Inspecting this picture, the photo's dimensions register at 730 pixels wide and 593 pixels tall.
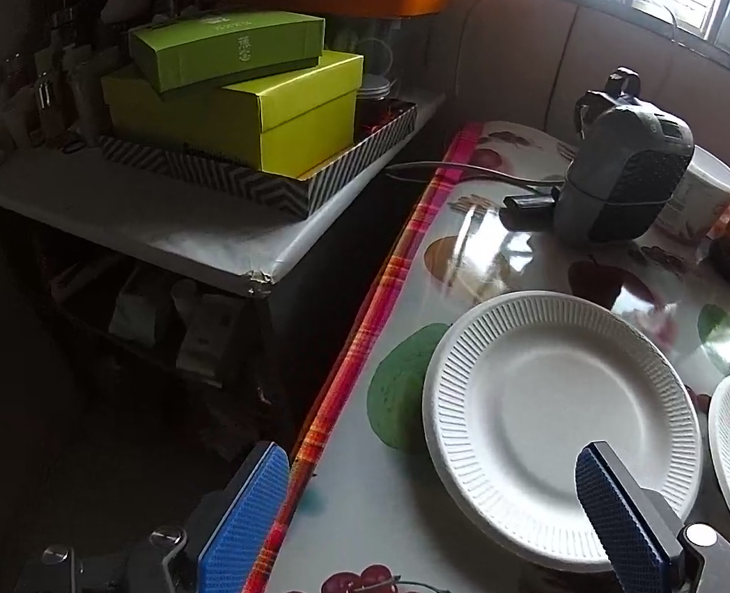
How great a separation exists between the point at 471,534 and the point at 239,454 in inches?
27.91

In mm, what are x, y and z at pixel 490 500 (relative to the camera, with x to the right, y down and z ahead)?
(57, 95, 177)

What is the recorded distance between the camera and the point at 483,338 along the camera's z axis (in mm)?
241

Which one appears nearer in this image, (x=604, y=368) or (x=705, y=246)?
(x=604, y=368)

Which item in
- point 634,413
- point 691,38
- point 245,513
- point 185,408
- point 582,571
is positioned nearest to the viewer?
point 245,513

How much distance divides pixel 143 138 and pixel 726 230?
2.048 ft

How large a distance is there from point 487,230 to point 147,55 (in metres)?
0.33

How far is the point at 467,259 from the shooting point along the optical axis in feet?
1.02

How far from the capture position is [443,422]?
202 mm

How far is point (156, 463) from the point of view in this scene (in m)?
0.76

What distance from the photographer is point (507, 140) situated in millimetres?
479

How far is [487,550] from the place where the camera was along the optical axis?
17.0 cm

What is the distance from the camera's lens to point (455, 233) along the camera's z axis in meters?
0.34

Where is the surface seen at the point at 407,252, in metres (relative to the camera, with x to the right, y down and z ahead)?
(0.031, -0.033, 0.318)

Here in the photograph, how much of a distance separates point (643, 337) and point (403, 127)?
1.109 feet

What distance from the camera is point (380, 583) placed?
0.525ft

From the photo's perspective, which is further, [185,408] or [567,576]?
[185,408]

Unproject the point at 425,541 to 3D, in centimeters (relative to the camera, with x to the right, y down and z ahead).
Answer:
(2.5, 11.3, 17.4)

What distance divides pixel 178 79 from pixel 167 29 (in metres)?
0.11

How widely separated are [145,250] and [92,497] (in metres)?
0.68

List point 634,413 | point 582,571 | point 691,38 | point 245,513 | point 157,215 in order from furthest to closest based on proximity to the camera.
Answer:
1. point 691,38
2. point 157,215
3. point 634,413
4. point 582,571
5. point 245,513

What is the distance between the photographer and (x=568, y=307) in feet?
0.85

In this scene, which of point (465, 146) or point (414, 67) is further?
point (414, 67)
